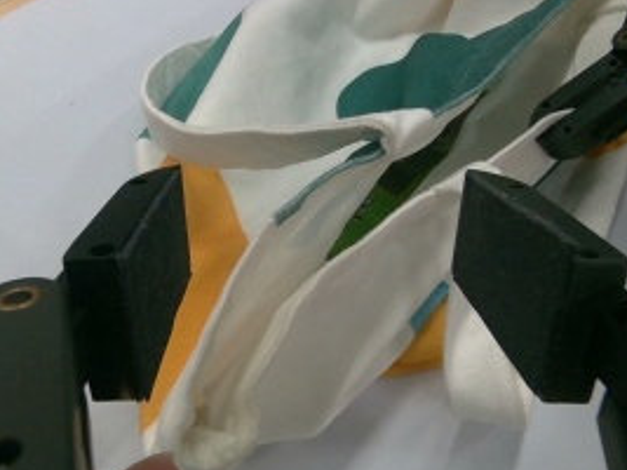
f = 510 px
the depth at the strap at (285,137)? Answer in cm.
16.8
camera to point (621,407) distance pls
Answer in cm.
7.3
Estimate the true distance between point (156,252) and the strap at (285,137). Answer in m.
0.088
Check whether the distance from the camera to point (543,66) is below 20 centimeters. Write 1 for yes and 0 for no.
0
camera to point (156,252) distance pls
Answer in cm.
9.1
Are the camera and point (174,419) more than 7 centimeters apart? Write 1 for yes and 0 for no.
1
